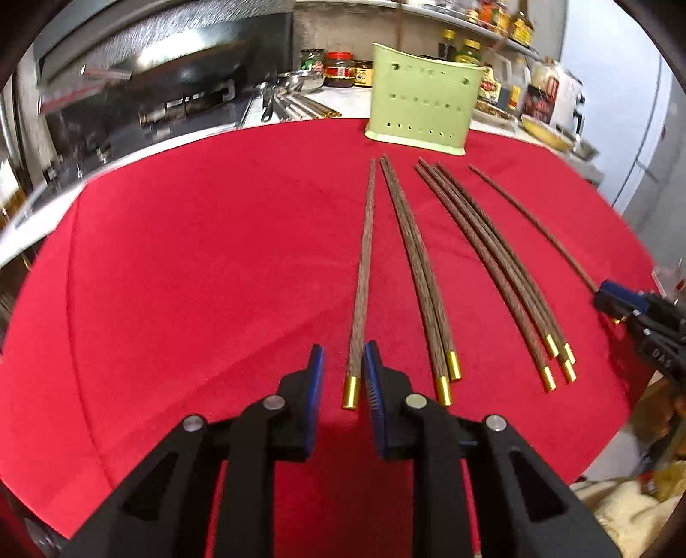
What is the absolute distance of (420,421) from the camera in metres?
0.069

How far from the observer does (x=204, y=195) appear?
219 mm

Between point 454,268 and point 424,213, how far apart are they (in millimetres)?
62

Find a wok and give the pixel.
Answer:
(171,86)

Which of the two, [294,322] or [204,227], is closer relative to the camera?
[294,322]

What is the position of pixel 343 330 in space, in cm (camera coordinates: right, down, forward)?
(0.1, 2.2, 14.2)

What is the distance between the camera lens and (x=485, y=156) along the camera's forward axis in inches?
12.34

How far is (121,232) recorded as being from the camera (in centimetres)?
18.9

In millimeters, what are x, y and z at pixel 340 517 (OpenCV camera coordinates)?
(-1, 100, 84)

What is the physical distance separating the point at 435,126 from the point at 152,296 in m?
0.352

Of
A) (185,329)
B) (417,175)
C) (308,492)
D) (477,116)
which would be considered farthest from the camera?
(477,116)

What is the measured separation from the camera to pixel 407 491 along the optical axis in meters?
0.092

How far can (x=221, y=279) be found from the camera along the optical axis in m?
0.159

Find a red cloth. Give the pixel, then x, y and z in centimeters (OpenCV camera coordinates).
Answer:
(192, 257), at (-10.9, -2.4, 17.0)

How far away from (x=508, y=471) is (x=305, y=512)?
8.8 centimetres

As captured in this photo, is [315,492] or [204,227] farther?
[204,227]

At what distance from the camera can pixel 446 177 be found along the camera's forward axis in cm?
25.5

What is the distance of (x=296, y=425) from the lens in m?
0.071
